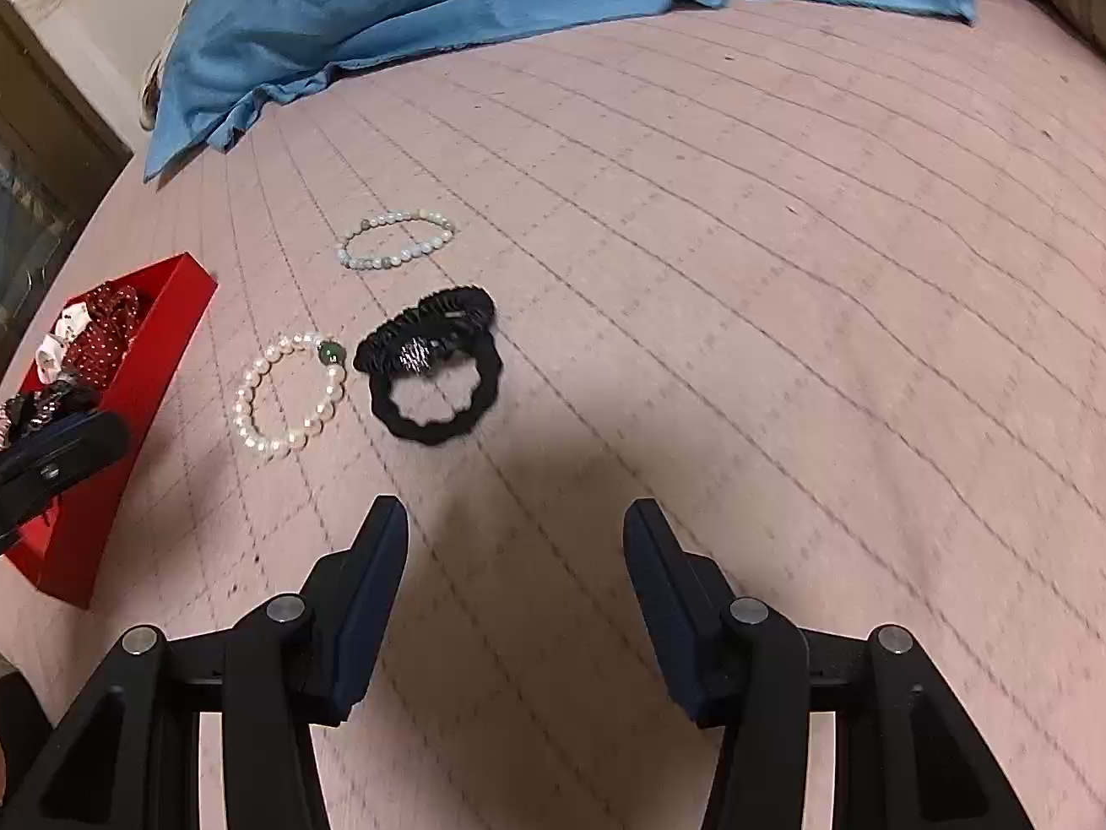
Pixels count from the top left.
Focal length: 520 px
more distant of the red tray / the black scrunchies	the red tray
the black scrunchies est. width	5.5 cm
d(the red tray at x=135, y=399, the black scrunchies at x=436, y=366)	20.3 cm
